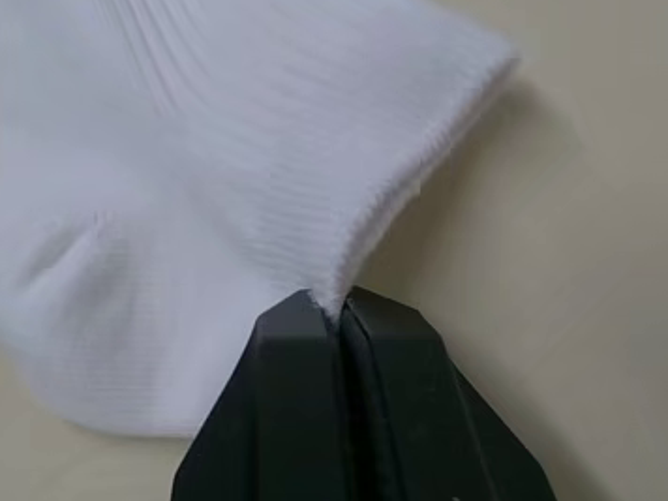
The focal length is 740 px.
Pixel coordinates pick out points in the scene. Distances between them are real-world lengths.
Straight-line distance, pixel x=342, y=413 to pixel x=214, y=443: 12 mm.
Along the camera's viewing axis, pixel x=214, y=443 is 68 mm out.
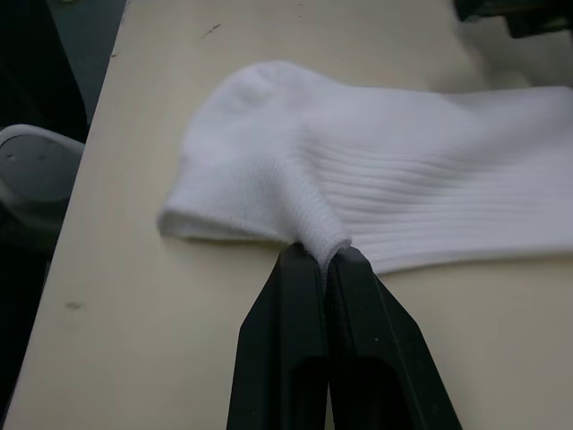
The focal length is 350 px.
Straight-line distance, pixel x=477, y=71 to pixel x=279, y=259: 156 mm.
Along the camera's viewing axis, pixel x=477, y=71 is 171 mm out.
